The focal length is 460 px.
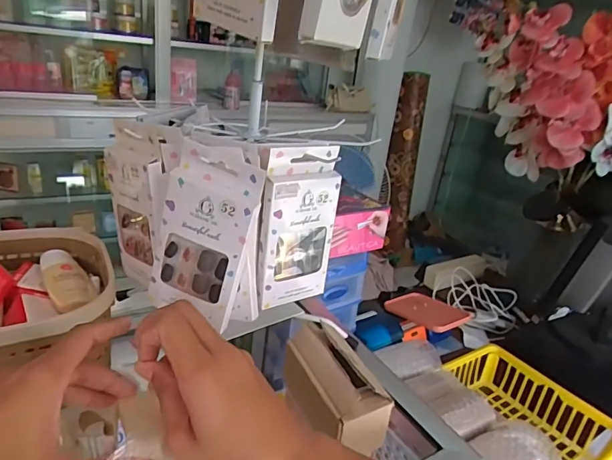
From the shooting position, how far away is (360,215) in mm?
653

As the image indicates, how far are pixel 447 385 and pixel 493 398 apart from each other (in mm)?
225

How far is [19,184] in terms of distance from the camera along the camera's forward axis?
1.568 meters

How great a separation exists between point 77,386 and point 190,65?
67.79 inches

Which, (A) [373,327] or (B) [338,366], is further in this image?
(A) [373,327]

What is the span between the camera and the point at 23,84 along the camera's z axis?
1583 millimetres

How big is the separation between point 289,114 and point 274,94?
23.5 cm

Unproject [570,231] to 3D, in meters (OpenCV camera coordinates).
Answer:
(0.594, 0.002, 1.024)

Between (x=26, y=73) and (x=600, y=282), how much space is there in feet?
5.837

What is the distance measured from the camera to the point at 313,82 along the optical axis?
2.239m

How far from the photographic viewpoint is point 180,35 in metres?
1.693

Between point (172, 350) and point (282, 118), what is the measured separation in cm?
184.1

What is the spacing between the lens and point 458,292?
1062 millimetres

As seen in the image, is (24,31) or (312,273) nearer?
(312,273)

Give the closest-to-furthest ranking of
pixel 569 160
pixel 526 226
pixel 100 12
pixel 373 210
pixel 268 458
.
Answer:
pixel 268 458 → pixel 373 210 → pixel 569 160 → pixel 526 226 → pixel 100 12

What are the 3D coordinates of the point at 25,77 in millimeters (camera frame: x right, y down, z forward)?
(-967, -525, 1577)

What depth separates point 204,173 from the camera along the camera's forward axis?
336mm

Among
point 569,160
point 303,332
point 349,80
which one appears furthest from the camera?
point 349,80

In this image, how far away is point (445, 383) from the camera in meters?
0.663

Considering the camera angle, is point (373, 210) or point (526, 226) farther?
point (526, 226)

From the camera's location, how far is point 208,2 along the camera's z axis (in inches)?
12.42

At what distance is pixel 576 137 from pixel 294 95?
1.510 metres

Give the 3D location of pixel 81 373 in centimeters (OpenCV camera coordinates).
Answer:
(-13.9, 8.9, 28.3)
